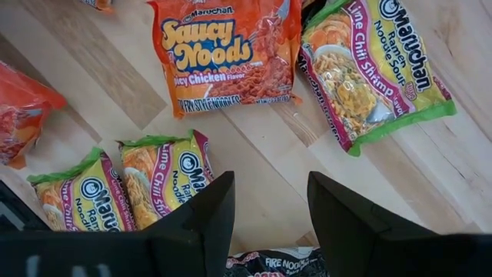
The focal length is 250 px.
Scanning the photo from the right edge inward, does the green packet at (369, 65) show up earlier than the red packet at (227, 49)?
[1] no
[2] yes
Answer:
2
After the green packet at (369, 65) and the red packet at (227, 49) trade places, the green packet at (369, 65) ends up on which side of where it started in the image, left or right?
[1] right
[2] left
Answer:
2
